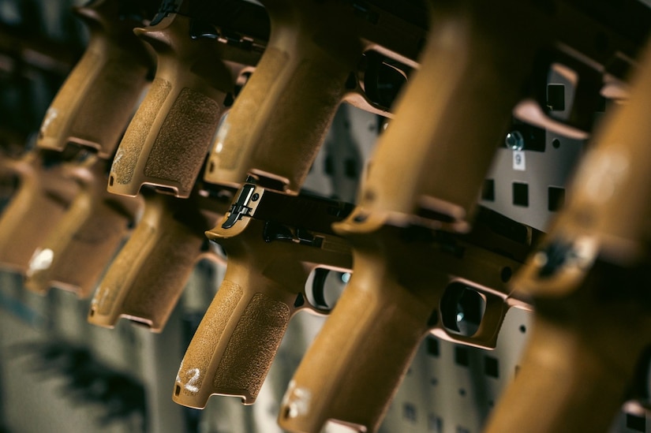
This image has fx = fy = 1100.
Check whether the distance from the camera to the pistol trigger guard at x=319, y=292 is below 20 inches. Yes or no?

no

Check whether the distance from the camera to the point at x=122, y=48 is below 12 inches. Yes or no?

no

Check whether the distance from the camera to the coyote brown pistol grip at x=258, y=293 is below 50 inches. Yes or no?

yes

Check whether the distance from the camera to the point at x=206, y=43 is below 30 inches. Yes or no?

yes

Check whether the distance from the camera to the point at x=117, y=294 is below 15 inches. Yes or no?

no

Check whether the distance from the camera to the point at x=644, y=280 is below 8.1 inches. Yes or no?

no

